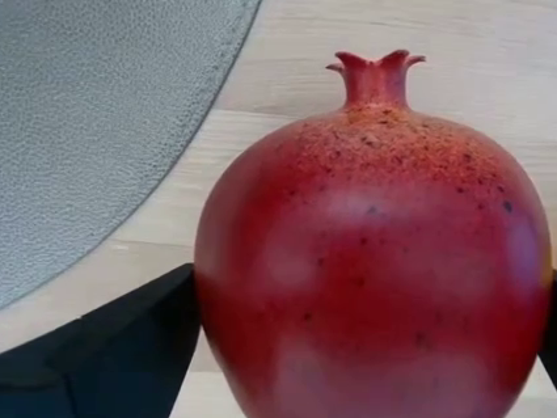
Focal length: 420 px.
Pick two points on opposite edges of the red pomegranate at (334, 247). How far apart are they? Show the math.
Physical size ≈ 6.6 cm
Edges: (195, 247), (549, 247)
Size in pixels = 549 - 195 = 354 px
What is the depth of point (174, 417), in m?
0.163
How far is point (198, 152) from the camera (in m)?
0.140
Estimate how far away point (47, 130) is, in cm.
13.8
